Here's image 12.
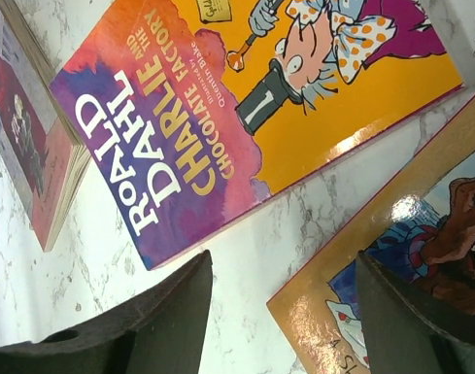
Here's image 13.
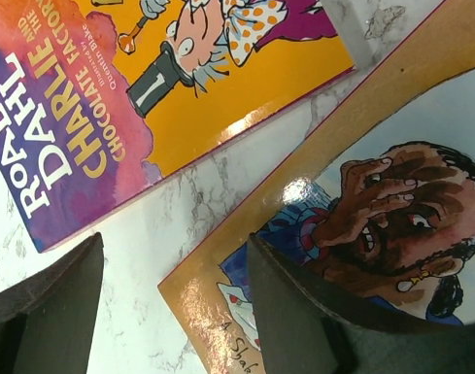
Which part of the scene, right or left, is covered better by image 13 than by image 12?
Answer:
right
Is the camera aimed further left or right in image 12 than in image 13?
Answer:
left
